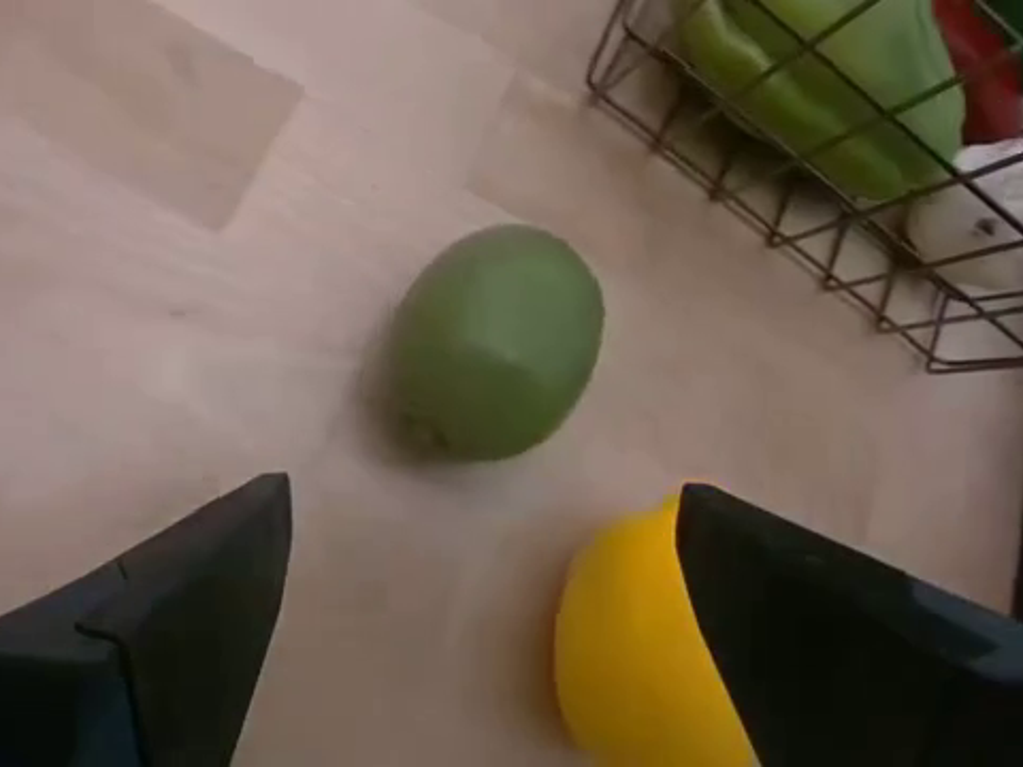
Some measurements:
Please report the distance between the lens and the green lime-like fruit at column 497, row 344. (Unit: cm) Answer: That's 15.7 centimetres.
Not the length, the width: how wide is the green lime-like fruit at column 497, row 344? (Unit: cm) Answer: 5.2 centimetres or so.
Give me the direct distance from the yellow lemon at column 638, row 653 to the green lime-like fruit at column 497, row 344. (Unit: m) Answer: About 0.078 metres apart.
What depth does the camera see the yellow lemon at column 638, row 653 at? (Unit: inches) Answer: It's 6.2 inches away.
